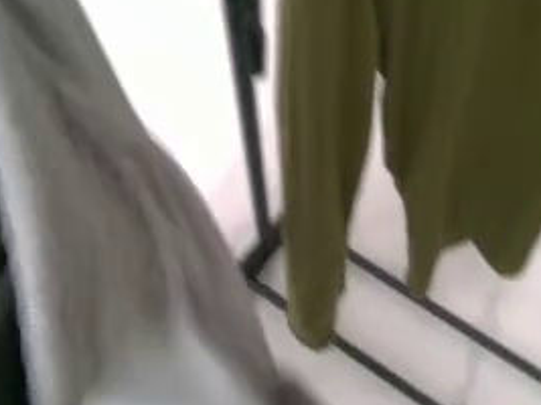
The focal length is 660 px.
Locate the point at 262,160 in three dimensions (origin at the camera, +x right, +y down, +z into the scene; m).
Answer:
(-0.010, -0.061, 0.945)

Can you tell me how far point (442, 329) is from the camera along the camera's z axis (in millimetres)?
1099

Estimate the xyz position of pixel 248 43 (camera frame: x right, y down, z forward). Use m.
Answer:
(-0.024, -0.181, 0.742)

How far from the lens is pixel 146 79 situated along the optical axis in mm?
1400

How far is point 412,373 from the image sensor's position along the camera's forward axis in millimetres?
1066

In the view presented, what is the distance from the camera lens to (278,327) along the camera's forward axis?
3.633 ft

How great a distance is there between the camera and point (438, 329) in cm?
109.9

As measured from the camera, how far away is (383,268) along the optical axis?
1.160 meters

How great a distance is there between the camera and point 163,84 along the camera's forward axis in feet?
4.564

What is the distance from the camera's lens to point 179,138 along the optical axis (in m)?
1.314

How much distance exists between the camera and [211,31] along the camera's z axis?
1452 millimetres
